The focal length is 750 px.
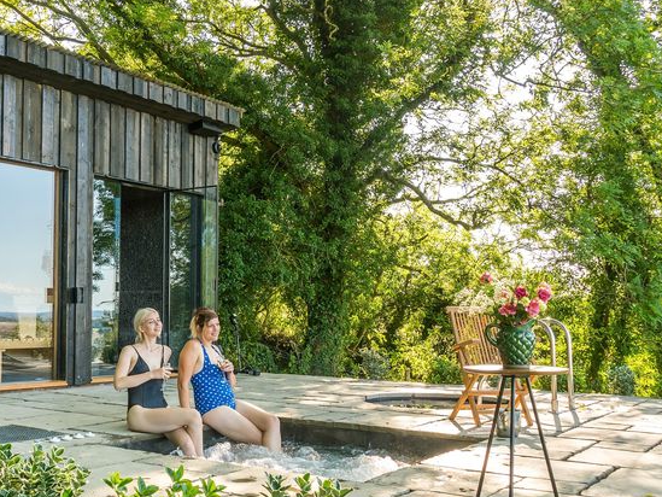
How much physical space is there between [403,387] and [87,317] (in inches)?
132

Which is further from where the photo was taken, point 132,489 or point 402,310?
point 402,310

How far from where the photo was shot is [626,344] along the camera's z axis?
1329cm

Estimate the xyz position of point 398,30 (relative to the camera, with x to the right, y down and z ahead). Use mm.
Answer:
(1027, -3432, 12304)

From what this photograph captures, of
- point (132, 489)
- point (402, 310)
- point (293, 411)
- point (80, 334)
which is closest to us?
point (132, 489)

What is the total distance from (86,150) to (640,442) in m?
5.43

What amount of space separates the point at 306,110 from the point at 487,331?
29.3 feet

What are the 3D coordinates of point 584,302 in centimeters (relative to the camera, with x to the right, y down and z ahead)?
(427, 94, 1351)

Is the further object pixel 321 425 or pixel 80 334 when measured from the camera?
pixel 80 334

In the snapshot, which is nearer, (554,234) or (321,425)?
(321,425)

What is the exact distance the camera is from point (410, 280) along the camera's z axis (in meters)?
15.8

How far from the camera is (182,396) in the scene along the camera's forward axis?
4592 millimetres

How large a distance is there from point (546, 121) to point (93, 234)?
26.9 ft

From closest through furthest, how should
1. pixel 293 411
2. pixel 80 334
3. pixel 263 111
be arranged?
pixel 293 411 → pixel 80 334 → pixel 263 111

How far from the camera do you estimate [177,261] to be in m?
8.33

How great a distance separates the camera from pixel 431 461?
4125 mm

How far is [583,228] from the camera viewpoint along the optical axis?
40.3ft

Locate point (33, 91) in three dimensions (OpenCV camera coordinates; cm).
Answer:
(-279, -148, 679)

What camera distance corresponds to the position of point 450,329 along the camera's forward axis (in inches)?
629

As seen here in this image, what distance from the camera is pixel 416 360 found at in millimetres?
15463

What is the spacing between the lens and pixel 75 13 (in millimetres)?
12872

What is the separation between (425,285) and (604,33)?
576 centimetres

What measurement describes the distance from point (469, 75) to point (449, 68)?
0.39 metres
